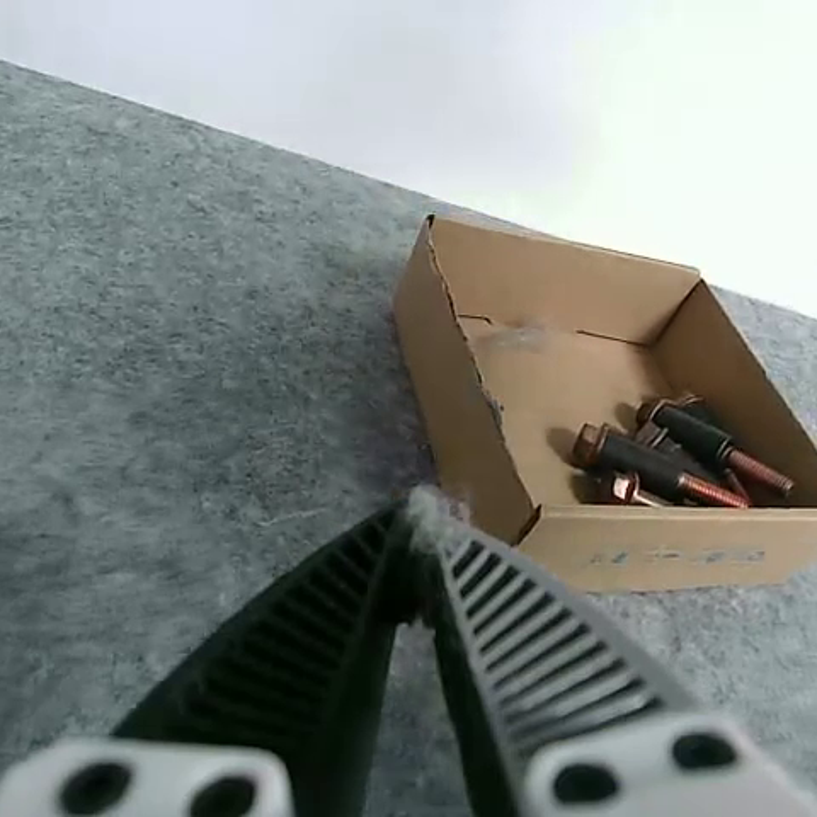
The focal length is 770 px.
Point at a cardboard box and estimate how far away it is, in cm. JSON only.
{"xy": [533, 336], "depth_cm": 37.3}
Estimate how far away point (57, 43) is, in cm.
36.2
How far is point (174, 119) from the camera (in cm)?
38.5
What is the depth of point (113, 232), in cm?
31.0
